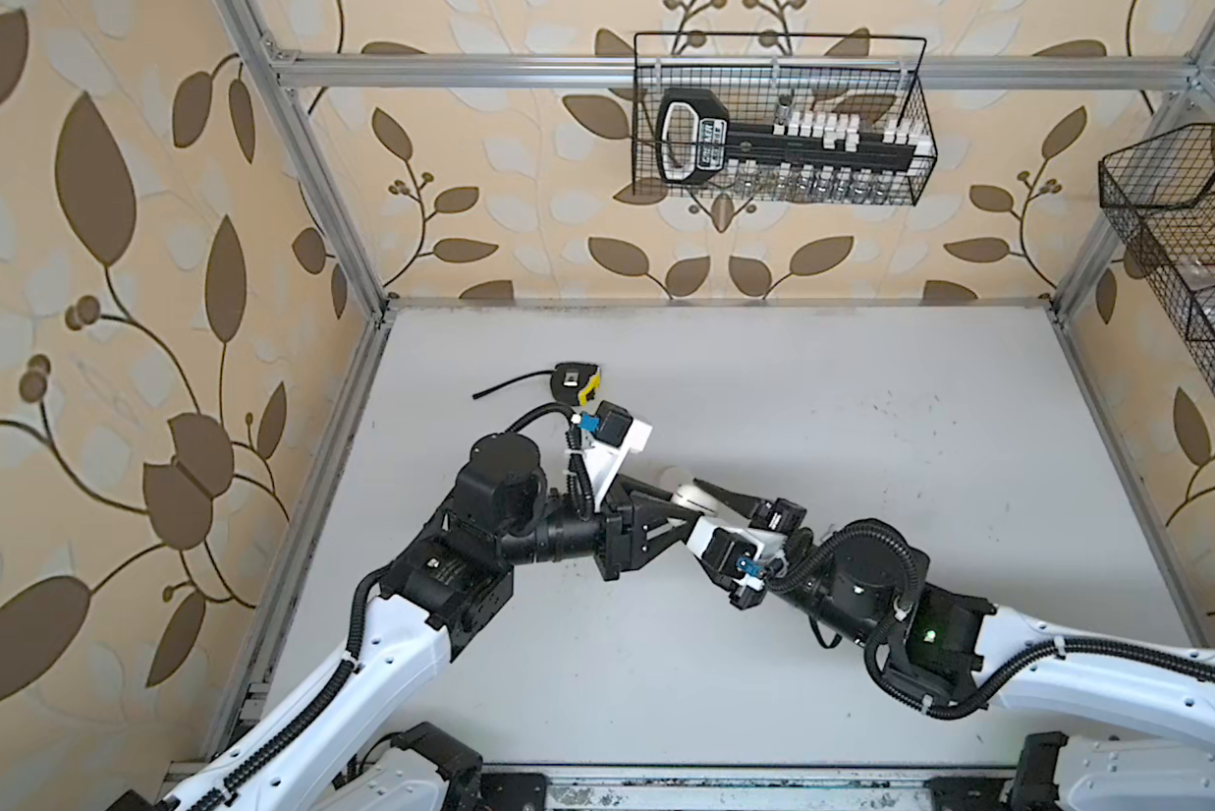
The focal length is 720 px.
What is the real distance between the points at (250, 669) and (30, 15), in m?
0.725
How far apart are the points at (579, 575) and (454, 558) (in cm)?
36.7
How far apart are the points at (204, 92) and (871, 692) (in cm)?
96.5
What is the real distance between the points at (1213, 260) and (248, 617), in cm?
126.5
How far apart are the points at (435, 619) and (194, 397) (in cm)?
49.2
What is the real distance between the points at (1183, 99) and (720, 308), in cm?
70.4
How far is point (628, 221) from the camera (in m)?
1.136
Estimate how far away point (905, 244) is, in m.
1.166
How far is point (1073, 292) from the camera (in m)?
1.213
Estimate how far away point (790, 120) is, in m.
0.825
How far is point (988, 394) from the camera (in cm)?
110.4
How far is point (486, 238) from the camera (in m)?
1.158
